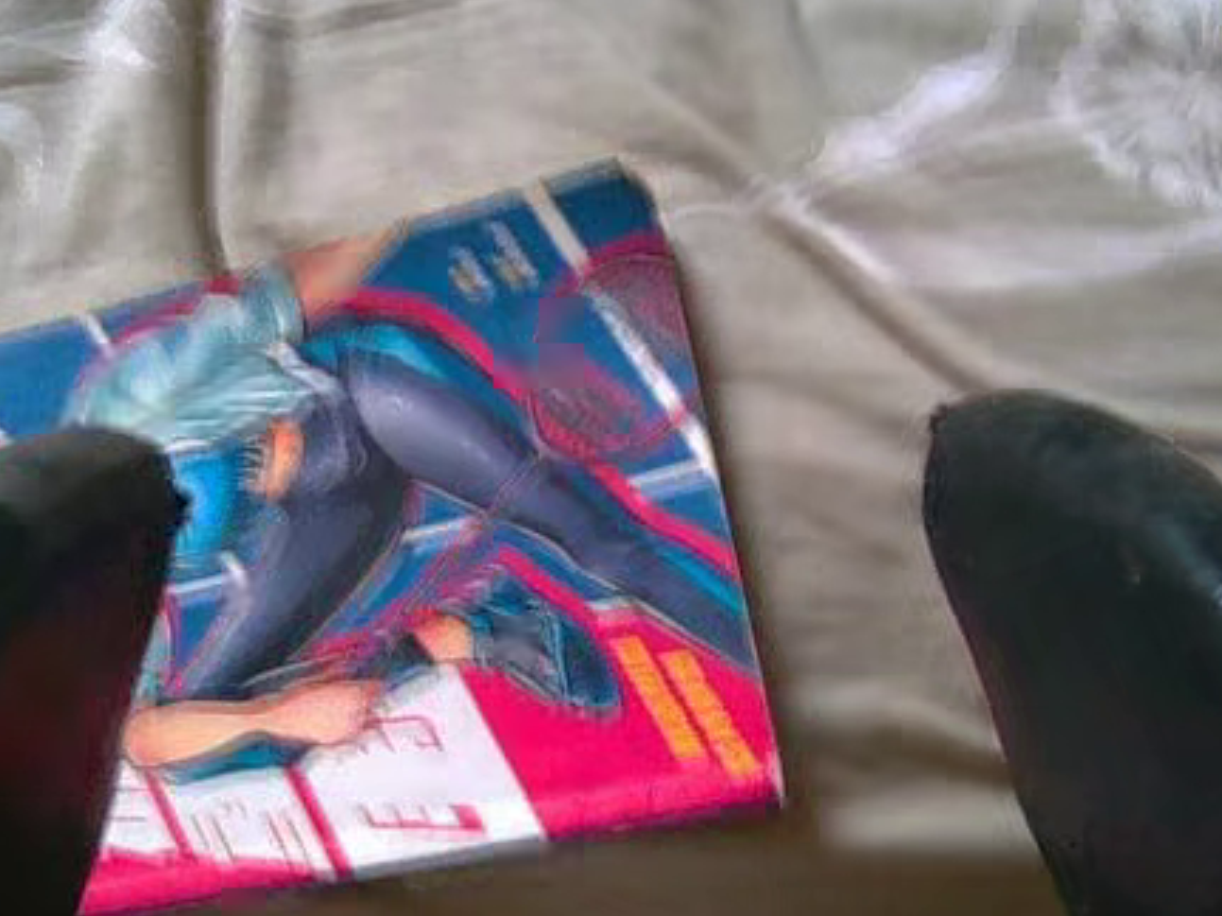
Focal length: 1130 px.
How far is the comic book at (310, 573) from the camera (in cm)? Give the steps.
Real span ≈ 15.0 cm
Opposite edges: (246, 272), (374, 874)
Apparent span = √((374 − 246)² + (874 − 272)²) = 615 px
Depth = focal length × real span ÷ apparent span = 1130 × 15.0 ÷ 615 = 27.6 cm
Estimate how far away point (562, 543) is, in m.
0.26
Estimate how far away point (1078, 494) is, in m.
0.07
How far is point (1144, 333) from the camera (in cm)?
25.7
